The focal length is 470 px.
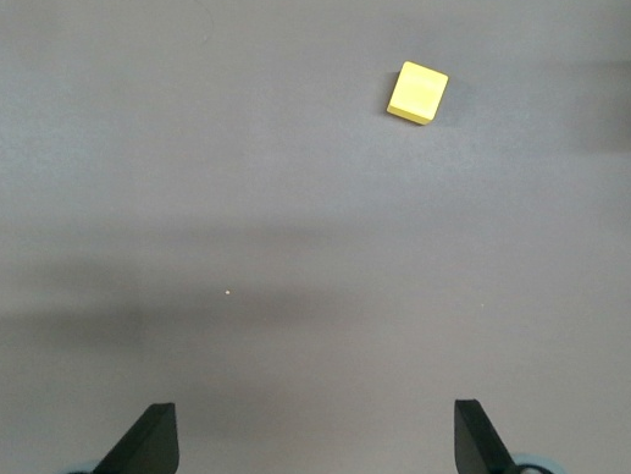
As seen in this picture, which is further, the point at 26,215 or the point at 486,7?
the point at 26,215

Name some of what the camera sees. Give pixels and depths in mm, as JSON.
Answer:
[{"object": "yellow block", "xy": [416, 92], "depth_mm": 501}]

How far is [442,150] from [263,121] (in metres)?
0.216

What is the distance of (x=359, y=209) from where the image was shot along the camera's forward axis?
0.569m

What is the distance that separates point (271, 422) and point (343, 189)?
1.021 ft

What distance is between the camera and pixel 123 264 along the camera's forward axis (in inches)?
23.75

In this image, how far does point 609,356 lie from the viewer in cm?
56.3

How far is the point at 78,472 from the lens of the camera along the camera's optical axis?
0.364ft

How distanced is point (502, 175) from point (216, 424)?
47.7cm

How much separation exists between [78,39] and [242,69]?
0.198 meters

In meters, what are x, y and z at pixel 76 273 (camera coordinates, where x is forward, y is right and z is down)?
(0.610, -0.299, 0.045)

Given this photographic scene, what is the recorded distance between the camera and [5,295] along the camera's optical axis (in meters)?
0.621

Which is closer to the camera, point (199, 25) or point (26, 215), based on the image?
point (199, 25)

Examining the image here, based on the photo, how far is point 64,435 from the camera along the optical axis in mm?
638

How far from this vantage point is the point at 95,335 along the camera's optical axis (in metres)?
0.618

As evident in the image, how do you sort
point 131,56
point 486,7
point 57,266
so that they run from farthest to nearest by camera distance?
point 57,266, point 131,56, point 486,7

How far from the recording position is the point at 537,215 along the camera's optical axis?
1.808 ft

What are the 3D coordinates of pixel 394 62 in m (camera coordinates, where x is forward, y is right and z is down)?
(0.546, 0.093, -0.204)
